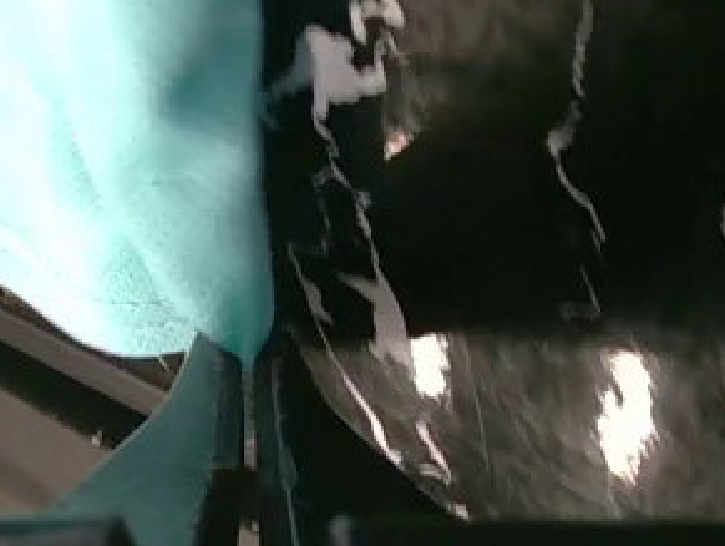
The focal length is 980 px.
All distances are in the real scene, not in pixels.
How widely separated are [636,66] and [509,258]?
1.23 inches

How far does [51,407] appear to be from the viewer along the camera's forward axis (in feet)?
0.799

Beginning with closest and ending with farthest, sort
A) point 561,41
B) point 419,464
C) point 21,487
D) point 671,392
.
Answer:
point 561,41
point 671,392
point 419,464
point 21,487

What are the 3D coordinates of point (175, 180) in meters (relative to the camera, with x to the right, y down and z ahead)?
(-0.023, -0.012, 0.120)

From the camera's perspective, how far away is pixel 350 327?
141 millimetres

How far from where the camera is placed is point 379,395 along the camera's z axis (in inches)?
5.86

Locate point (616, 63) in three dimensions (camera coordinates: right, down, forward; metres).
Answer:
(0.023, -0.019, 0.089)

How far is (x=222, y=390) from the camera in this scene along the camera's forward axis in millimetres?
116

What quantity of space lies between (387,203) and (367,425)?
0.161ft

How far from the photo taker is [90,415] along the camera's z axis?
9.24 inches

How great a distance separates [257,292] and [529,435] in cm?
4.1

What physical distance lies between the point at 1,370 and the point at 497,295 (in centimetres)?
17.7

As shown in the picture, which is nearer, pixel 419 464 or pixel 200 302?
pixel 200 302

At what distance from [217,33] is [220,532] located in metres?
0.055

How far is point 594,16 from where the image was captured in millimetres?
87

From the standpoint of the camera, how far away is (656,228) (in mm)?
99

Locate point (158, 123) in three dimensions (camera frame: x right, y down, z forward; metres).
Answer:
(-0.024, -0.018, 0.113)

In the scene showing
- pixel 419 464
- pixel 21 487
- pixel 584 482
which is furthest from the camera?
pixel 21 487

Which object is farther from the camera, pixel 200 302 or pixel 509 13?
pixel 200 302

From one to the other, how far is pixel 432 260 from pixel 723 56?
0.047 meters

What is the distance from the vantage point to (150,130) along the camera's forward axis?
0.373ft

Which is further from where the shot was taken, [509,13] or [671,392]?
[671,392]

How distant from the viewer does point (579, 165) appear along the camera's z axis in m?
0.099
